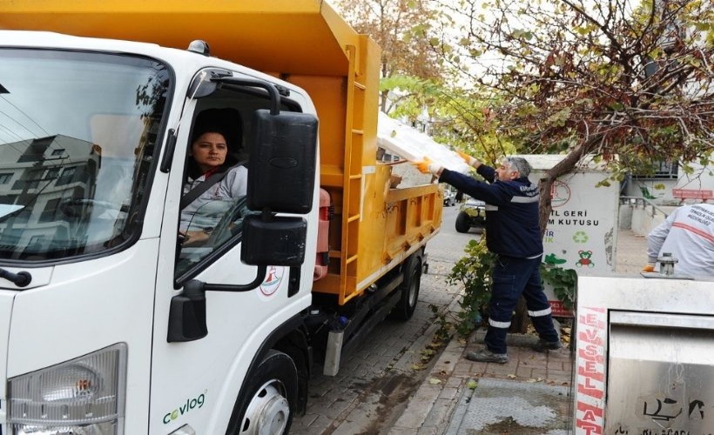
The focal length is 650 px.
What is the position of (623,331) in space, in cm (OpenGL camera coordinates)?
(104, -45, -253)

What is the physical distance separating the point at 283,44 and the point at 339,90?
55 centimetres

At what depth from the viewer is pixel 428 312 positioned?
27.8 ft

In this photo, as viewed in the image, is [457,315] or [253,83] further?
[457,315]

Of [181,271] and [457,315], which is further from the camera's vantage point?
[457,315]

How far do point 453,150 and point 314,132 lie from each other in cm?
448

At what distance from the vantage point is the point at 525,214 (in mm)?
5742

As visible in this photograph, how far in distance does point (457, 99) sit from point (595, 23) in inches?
61.8

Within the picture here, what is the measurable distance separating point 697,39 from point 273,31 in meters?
3.54

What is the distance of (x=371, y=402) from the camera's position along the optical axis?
537 centimetres

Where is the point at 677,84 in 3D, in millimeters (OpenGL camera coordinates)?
(2636, 1091, -5301)

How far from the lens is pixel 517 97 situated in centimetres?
574

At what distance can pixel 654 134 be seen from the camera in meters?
5.55

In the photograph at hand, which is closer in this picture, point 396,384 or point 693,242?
point 693,242

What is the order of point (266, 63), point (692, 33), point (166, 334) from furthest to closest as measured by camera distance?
point (692, 33) > point (266, 63) > point (166, 334)

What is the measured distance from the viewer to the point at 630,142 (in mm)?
5785

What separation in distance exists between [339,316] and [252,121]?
2.50m

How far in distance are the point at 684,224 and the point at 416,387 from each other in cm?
261

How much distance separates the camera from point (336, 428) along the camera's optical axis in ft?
15.6

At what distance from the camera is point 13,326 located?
2020 mm

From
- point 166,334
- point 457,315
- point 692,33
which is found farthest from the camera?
point 457,315

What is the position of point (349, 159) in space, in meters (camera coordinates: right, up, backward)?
(-0.05, 0.36, -4.03)

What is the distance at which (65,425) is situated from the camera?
2.15m
